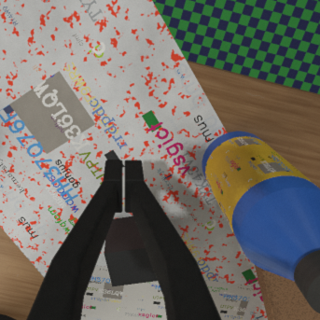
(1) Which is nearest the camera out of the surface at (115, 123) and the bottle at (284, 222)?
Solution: Looks like the bottle at (284, 222).
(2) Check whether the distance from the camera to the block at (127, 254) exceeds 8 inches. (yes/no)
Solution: Yes.
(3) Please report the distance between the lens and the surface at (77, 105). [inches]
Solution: Maybe 10.9 inches.
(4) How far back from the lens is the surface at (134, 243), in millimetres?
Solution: Around 288 millimetres.
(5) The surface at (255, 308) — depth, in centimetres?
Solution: The surface at (255, 308) sits about 39.0 centimetres away.
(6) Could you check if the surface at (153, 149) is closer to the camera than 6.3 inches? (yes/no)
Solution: No.
